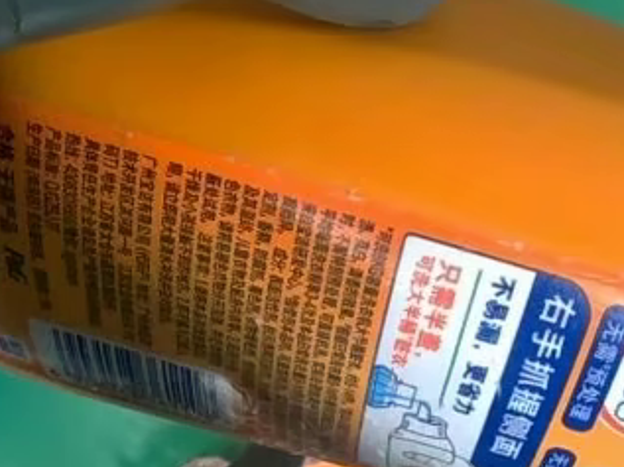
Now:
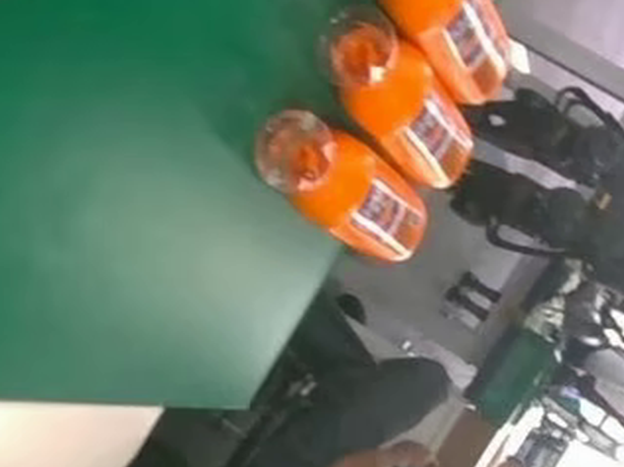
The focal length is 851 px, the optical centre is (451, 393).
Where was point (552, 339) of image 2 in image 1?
out of view
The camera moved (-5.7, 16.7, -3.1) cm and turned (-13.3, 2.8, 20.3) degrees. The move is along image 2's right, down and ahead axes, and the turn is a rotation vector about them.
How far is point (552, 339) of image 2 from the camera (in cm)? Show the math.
In image 1: out of view, so can't triangulate
Depth by eye ≈ 168.3 cm
